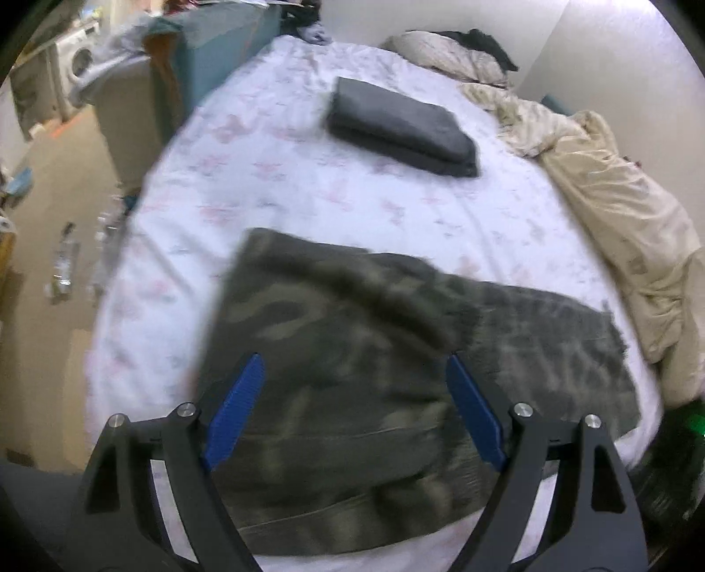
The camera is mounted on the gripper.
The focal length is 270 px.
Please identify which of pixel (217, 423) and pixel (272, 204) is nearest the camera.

pixel (217, 423)

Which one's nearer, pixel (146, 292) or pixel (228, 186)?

pixel (146, 292)

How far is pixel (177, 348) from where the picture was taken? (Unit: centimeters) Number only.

20.1

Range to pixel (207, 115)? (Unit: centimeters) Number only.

34.6

